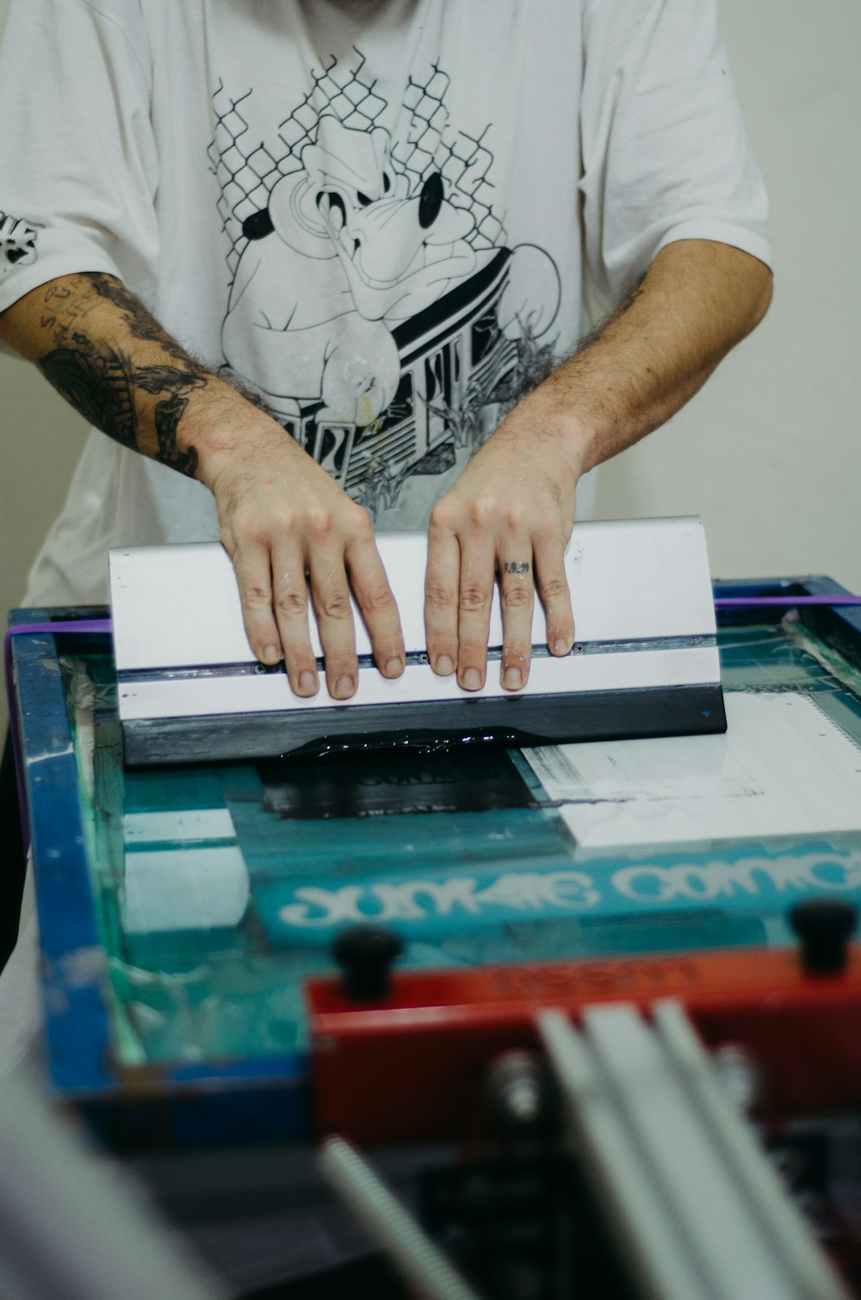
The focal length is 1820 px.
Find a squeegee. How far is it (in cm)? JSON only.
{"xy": [422, 706], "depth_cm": 119.0}
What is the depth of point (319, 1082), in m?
0.834
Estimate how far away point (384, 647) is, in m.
1.179
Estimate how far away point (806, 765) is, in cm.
116.4
